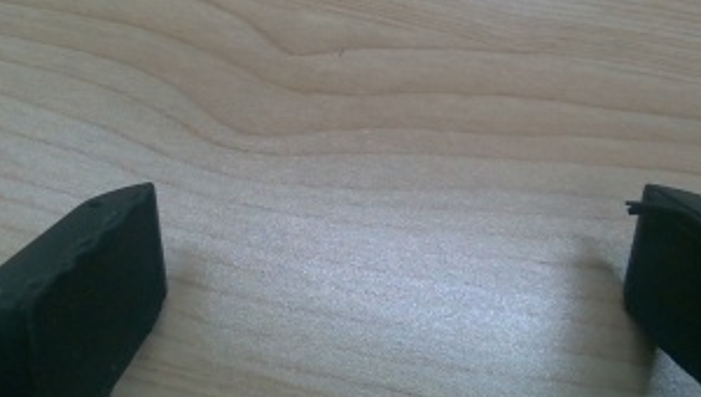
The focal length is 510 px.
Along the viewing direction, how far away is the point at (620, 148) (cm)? 11.6 centimeters from the camera.
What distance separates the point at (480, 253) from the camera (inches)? I'd estimate 4.1 inches.
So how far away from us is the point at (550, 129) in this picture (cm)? That's 11.7 centimeters.
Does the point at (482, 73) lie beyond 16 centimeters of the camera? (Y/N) N
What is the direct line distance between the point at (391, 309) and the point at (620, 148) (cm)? Close to 6.5 centimeters.
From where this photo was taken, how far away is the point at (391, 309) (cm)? The point at (391, 309) sits about 10.0 centimeters away.
